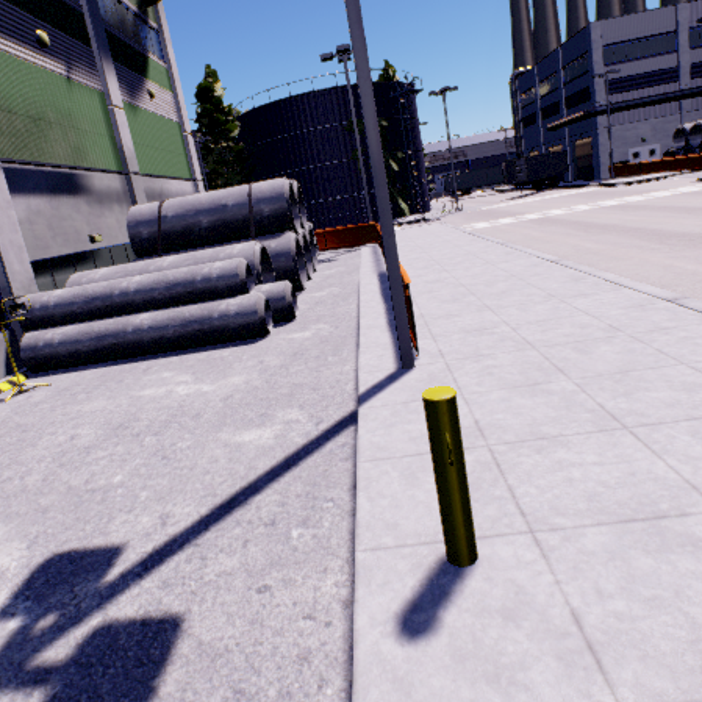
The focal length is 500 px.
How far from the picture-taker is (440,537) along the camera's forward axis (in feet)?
12.5

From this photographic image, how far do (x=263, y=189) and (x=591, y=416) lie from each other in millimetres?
13373

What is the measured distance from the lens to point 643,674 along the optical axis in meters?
2.67

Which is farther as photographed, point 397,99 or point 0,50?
point 397,99

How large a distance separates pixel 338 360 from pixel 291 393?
139 cm

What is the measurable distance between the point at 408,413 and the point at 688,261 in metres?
9.57

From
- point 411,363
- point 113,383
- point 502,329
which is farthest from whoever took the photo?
point 113,383

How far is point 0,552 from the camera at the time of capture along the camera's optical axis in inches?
187

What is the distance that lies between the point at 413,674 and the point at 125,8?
26277mm

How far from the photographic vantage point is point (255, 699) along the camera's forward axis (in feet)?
9.83

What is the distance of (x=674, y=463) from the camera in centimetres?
421

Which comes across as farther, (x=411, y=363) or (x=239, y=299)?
(x=239, y=299)

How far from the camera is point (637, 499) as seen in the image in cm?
388

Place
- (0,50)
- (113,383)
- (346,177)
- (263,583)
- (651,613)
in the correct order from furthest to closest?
(346,177)
(0,50)
(113,383)
(263,583)
(651,613)

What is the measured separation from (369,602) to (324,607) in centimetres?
39

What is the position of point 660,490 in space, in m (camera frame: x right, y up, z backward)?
(2.27, -1.00, -3.94)

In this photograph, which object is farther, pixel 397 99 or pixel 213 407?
pixel 397 99

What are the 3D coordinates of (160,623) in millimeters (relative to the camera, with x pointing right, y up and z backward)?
(-1349, -1884, -3638)

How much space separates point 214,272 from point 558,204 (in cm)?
2896

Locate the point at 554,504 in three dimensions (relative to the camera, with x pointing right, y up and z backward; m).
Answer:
(1.51, -1.13, -3.97)

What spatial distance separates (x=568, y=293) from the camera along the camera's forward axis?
32.1 feet

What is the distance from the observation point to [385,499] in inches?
171

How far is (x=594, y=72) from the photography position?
48352 mm
